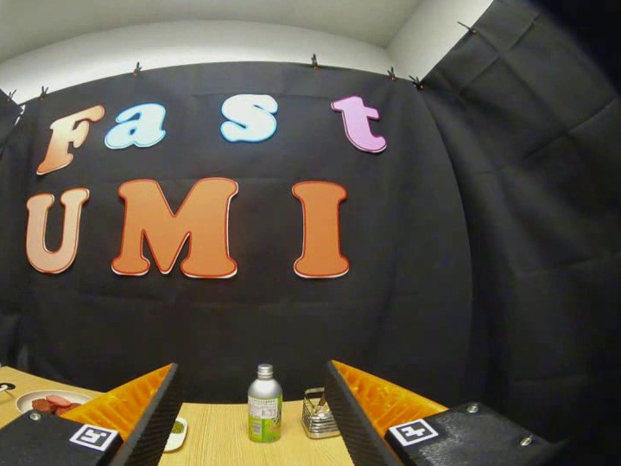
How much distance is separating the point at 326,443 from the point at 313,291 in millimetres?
449

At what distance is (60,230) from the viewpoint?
65.9 centimetres

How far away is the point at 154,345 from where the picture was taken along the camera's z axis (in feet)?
2.076

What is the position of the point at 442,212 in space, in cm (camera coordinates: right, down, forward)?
(45.6, -8.6, 90.0)

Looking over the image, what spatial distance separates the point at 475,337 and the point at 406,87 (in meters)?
1.181

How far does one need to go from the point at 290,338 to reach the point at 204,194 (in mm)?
521

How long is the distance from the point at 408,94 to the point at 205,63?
2.921 feet

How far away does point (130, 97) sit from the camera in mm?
850

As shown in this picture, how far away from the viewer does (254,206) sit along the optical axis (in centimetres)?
78.7

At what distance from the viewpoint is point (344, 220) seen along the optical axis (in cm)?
83.1

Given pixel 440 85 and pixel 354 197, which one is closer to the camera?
pixel 354 197

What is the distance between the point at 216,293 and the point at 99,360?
0.456m

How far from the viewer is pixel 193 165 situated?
2.626 ft

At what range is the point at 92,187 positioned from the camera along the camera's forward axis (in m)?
0.718

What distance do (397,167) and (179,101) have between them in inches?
32.82

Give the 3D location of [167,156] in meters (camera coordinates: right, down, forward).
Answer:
(-0.442, -0.293, 0.796)

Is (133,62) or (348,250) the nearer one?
(348,250)

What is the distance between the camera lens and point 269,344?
68.8 centimetres

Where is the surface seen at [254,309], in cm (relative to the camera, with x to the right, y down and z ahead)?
(-14.3, 22.8, 70.7)

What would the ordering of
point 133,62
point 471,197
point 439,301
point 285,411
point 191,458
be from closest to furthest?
point 191,458 < point 285,411 < point 439,301 < point 471,197 < point 133,62

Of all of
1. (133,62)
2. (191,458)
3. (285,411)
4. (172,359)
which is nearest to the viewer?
(191,458)

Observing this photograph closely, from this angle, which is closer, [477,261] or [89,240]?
[89,240]

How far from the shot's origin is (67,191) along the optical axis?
2.274 feet
